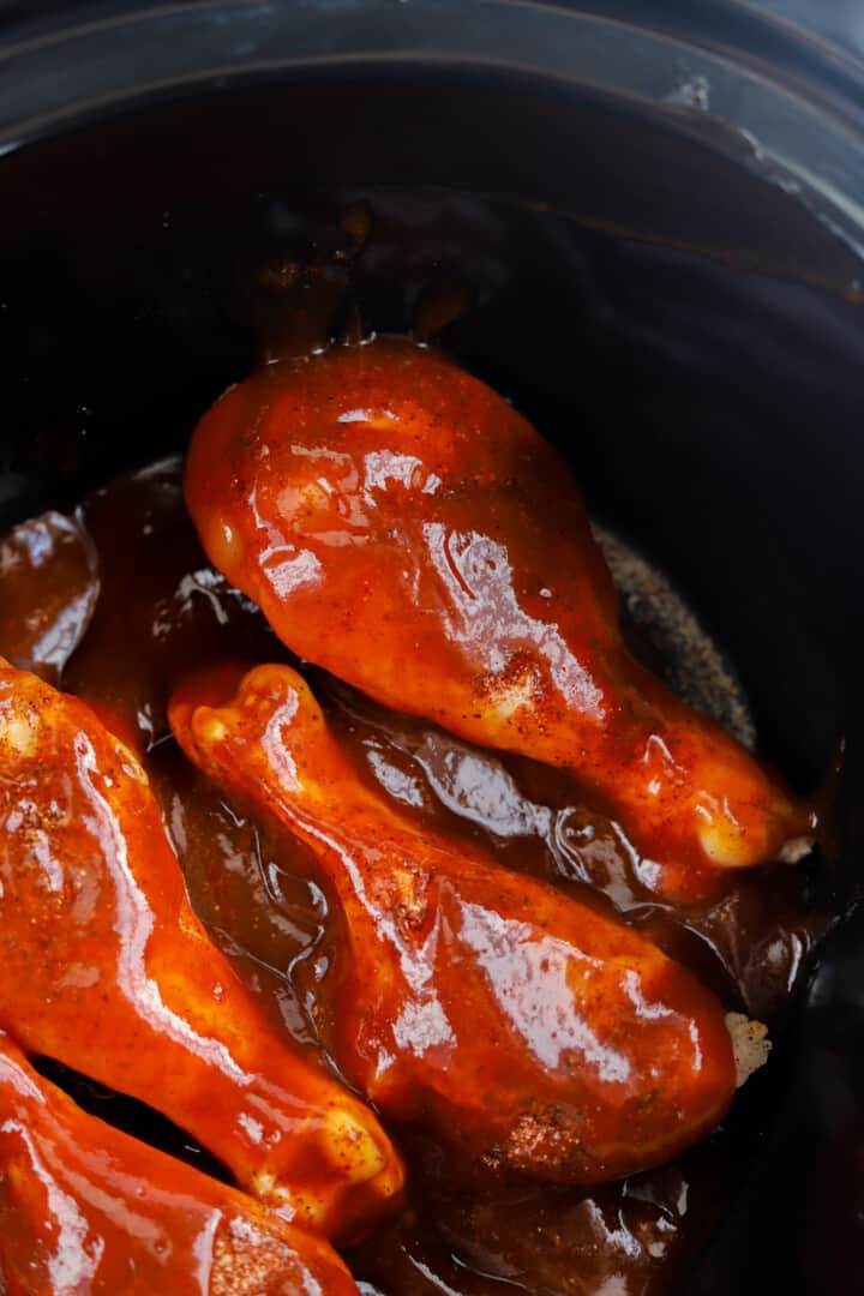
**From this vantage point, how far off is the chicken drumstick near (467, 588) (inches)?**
That's 13.5 in.

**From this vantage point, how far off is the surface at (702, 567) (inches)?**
That's 15.6 in.

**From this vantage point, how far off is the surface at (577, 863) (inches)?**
That's 14.3 in.

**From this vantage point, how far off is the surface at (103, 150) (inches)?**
That's 12.3 in.

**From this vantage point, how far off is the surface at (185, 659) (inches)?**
That's 14.6 in.

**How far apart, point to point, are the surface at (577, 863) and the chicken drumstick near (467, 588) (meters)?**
Estimated: 0.059 m.

